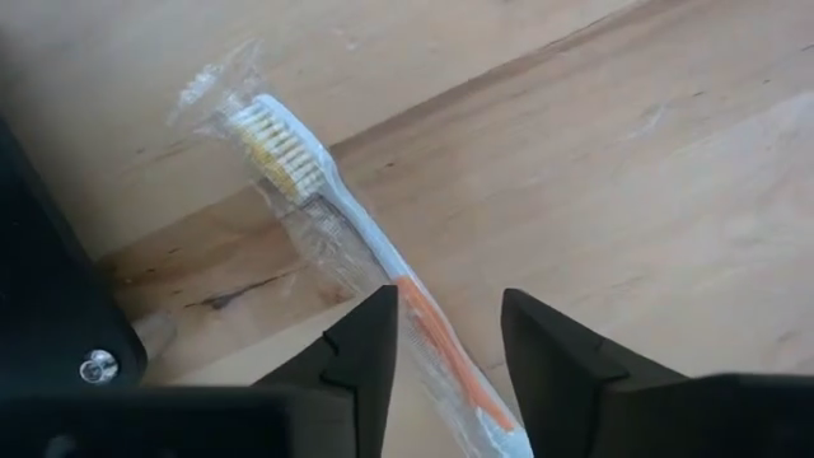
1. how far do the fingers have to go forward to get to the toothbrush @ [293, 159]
In the pointing direction, the distance still to close between the jaws and the toothbrush @ [293, 159] is 2.2 centimeters.
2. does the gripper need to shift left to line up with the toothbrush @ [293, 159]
yes
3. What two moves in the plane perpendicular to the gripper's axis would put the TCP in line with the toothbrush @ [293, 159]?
In the gripper's frame, pointing the fingers straight at the toothbrush @ [293, 159] calls for a shift of 4.4 centimeters left and 3.5 centimeters up.
